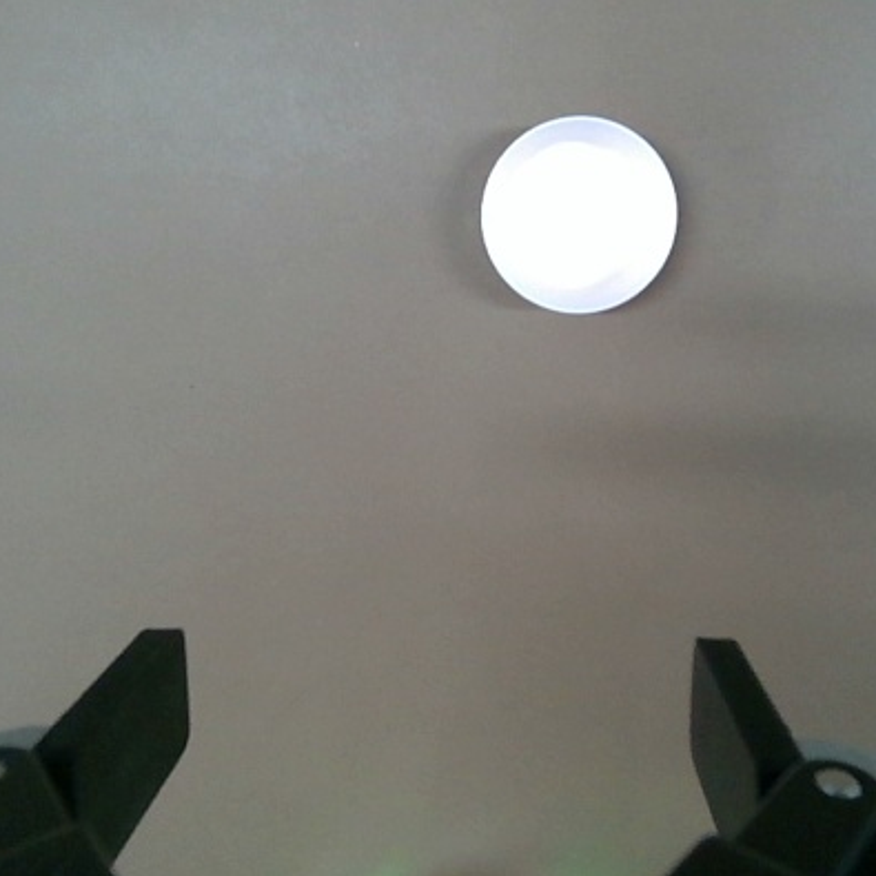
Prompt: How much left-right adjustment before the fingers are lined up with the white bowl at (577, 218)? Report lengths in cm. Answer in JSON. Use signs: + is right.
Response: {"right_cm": 6.4}

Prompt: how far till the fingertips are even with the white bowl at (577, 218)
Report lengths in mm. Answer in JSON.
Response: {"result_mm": 408}

